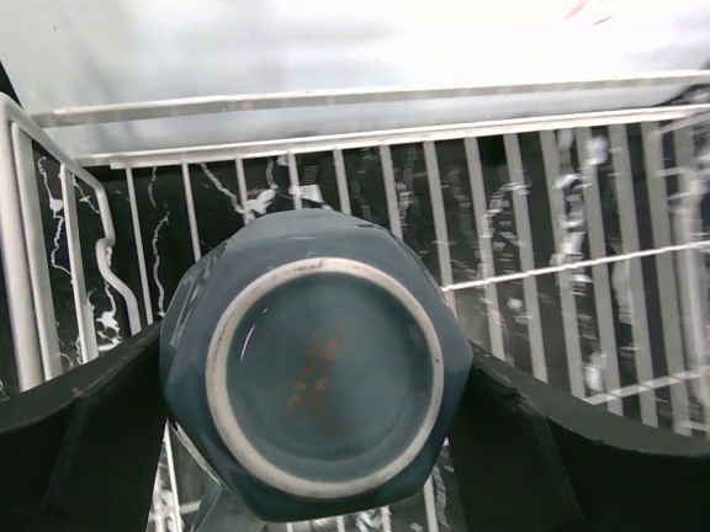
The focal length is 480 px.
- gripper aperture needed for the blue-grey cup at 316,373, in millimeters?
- around 57 mm
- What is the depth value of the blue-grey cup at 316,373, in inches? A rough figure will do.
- around 4 in
